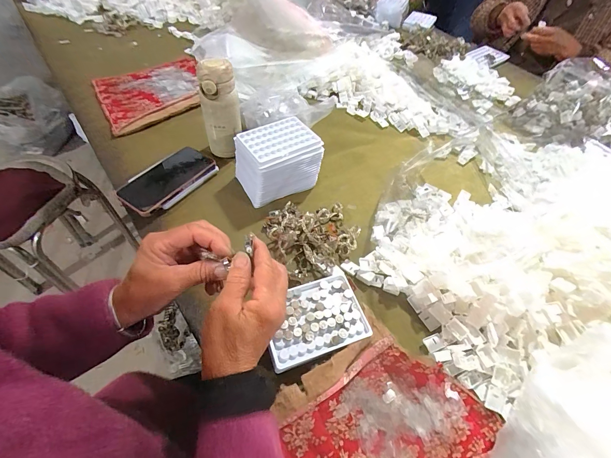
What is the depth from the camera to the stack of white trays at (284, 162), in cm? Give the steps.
Opposite edges: (235, 175), (323, 143)
Real size across the line of sight ≈ 17.2 cm
Apparent size = sqrt((323 - 235)^2 + (175 - 143)^2) = 94 px
Focal length ≈ 300 px
Distance = focal length * real size / apparent size = 300 * 17.2 / 94 = 54.9 cm
